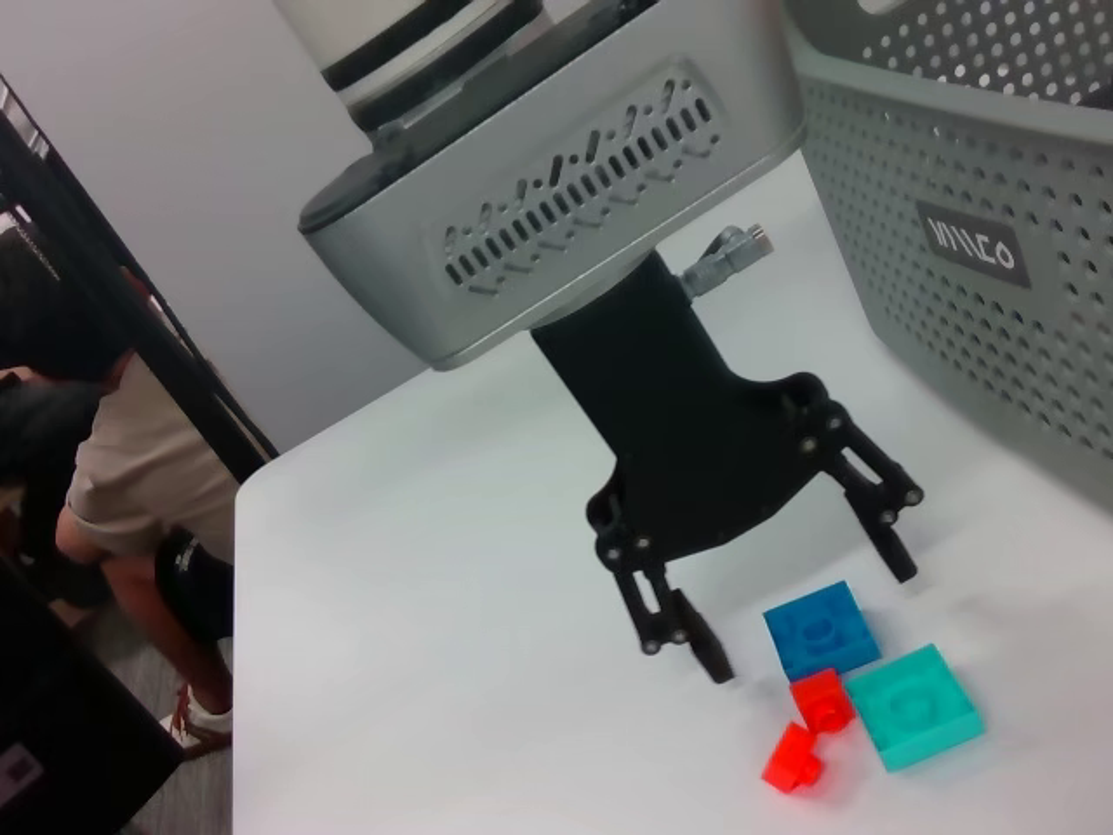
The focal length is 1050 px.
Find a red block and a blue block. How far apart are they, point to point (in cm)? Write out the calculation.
Red block: pixel (825, 705), depth ≈ 33.8 cm
Blue block: pixel (821, 634), depth ≈ 36.5 cm
Gap in the image plane ≈ 1.8 cm
Depth gap = 36.5 - 33.8 = 2.7 cm
Total distance = √(gap in the image plane² + depth gap²) = √(1.8² + 2.7²) = 3.2 cm
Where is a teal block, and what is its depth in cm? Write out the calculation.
Location: (913, 705)
Edges: (866, 729), (960, 687)
Span in pixels = √((960 - 866)² + (729 - 687)²) = 103 px
True span ≈ 3.1 cm
Depth = focal length × true span / span in pixels = 1050 × 3.1 / 103 = 31.6 cm
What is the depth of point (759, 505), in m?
0.315
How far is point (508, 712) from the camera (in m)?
0.422
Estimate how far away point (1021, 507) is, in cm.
38.2
